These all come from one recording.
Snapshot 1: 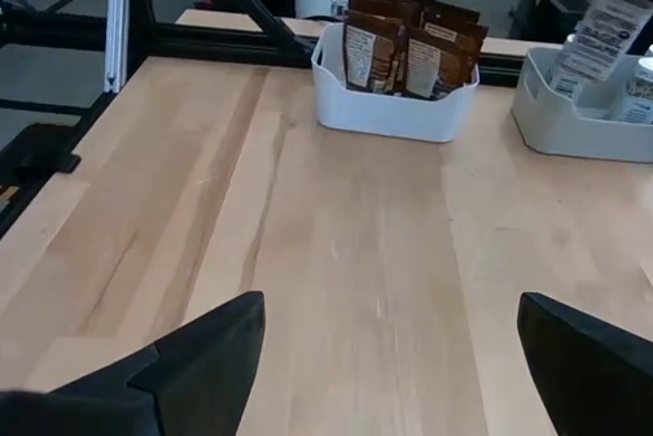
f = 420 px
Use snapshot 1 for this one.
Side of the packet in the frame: right.
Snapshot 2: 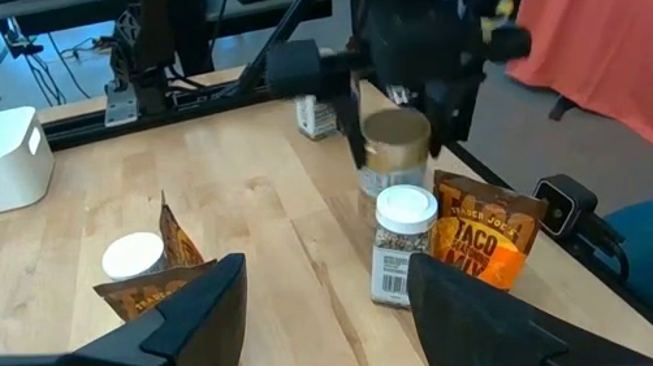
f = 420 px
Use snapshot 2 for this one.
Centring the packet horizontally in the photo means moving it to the left.
